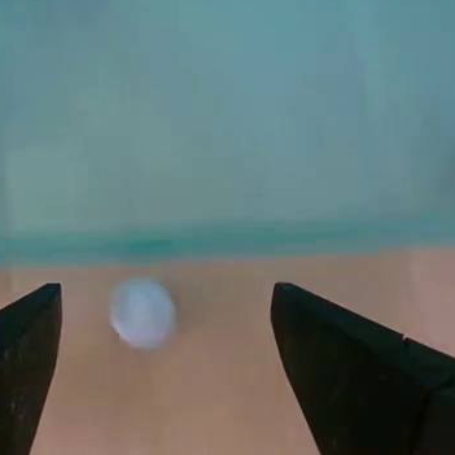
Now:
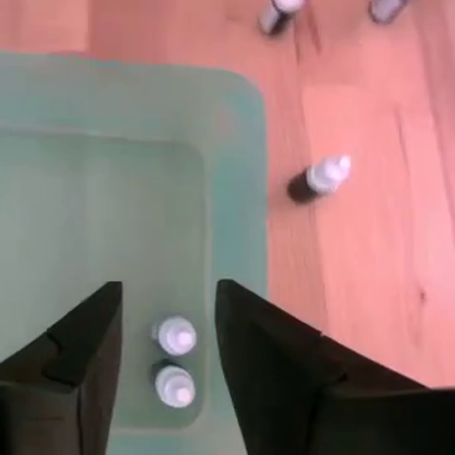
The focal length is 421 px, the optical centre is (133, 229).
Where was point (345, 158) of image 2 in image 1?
out of view
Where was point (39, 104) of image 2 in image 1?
out of view
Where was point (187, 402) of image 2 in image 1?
out of view
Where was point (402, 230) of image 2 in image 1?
out of view
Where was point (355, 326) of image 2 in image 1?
out of view
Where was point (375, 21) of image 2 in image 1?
out of view
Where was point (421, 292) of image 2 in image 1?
out of view
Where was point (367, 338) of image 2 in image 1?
out of view
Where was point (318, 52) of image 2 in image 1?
out of view
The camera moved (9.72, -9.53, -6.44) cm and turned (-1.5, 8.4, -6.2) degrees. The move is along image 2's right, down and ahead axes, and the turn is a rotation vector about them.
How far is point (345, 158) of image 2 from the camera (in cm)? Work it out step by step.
Same point in image 1: out of view, so can't triangulate
Depth by eye ≈ 22.2 cm
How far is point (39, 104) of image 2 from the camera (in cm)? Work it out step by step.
Same point in image 1: out of view, so can't triangulate
Depth by eye ≈ 25.9 cm
